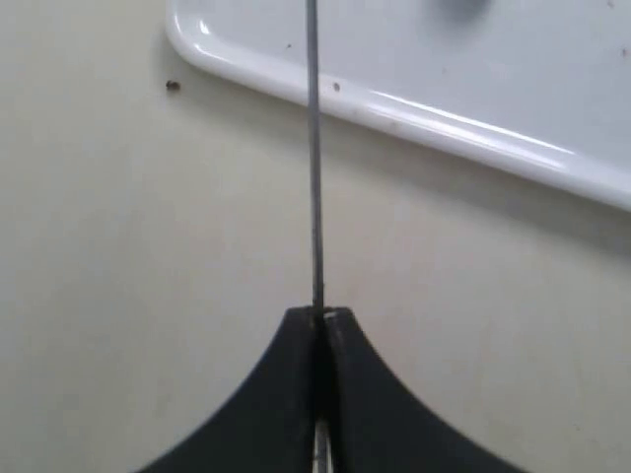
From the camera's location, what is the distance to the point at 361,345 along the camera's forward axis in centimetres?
9.5

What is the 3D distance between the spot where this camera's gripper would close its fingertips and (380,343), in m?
0.076

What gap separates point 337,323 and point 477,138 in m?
0.117

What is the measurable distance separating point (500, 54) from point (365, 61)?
54 mm

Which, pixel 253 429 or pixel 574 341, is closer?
pixel 253 429

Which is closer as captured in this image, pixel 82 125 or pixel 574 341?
pixel 574 341

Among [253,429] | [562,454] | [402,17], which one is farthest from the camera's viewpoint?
[402,17]

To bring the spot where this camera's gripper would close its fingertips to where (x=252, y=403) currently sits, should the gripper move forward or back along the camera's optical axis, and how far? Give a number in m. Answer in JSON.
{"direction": "back", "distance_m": 0.044}

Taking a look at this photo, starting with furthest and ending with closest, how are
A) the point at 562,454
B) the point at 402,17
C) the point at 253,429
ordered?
the point at 402,17, the point at 562,454, the point at 253,429

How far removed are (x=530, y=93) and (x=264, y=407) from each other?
17.1 centimetres

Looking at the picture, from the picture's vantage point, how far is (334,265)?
0.645ft

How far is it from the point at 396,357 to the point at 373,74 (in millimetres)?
116

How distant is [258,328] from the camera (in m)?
0.198

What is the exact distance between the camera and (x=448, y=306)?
0.616 feet

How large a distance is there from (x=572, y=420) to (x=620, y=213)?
0.257 ft

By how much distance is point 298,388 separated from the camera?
0.080m

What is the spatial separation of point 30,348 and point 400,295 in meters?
0.158

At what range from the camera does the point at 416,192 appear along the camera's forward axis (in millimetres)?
197

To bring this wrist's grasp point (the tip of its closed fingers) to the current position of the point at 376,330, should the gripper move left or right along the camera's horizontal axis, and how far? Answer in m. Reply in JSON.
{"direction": "right", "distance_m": 0.023}

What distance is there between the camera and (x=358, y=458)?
6.0cm

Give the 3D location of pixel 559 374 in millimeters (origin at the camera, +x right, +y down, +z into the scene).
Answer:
(90, 59, 179)

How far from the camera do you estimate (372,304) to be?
7.56 inches

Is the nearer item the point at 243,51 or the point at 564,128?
the point at 564,128

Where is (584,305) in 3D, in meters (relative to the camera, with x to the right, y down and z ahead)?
(0.100, 0.034, 0.182)

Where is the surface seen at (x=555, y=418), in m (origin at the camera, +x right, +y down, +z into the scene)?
(0.087, 0.074, 0.177)

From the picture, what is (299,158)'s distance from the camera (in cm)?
20.6

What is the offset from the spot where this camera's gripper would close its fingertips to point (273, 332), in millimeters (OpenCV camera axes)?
(-18, 16, 77)
